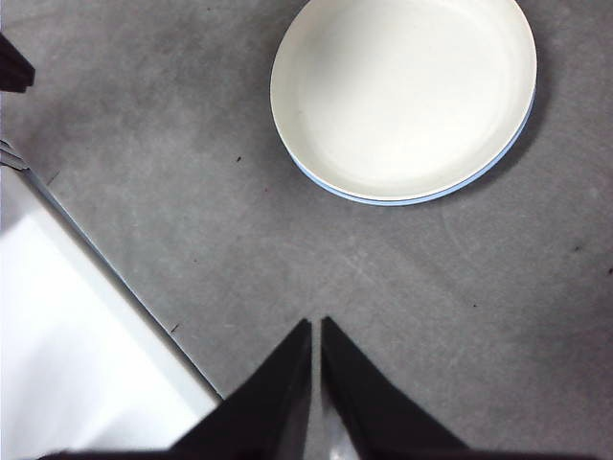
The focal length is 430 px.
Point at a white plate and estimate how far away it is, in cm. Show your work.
Position in the image: (400, 98)
Opposite edges: (271, 102), (531, 102)
Span in pixels = 531 − 271 = 260 px
Real span ≈ 19.8 cm
Distance from the camera = focal length × real span ÷ span in pixels = 430 × 19.8 ÷ 260 = 32.7 cm
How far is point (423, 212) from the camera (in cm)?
33.3
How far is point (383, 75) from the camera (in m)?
0.367
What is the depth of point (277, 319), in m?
0.342
